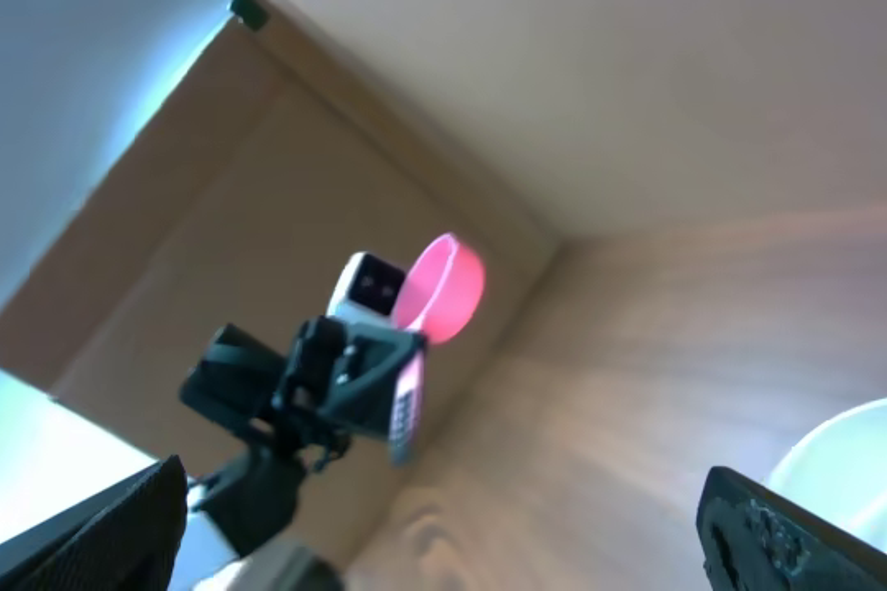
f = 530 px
The pink scoop: how far in front of the fingers, along the direction the hand points? Answer in mm. No need to be exact. Answer in JSON. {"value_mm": 214}
Which way, and how far, should the hand shift sideways to be centered on the pink scoop? Answer in mm. No need to be exact. Answer in JSON. Positive means left. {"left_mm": 5}
